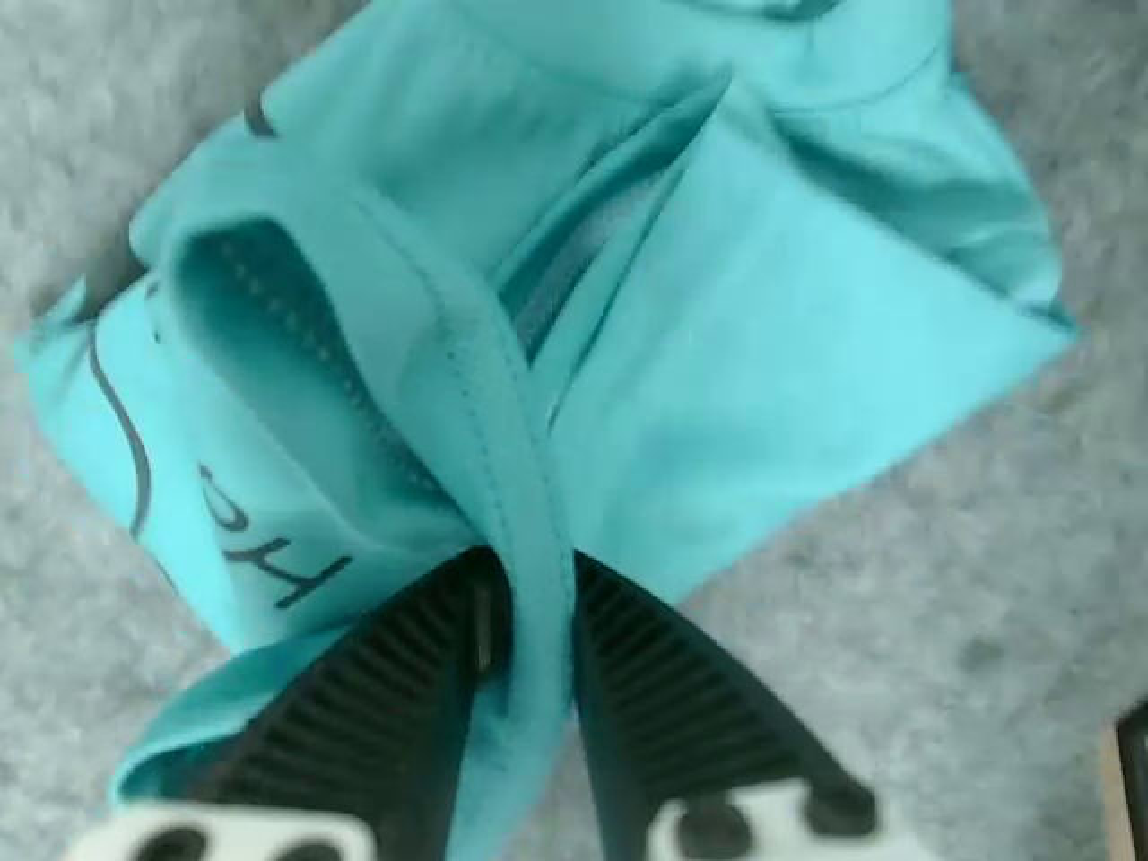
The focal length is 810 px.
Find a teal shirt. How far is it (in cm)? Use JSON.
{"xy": [616, 278], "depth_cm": 14.5}
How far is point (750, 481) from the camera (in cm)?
16.0
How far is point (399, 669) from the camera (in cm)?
9.9
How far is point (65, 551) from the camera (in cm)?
20.0
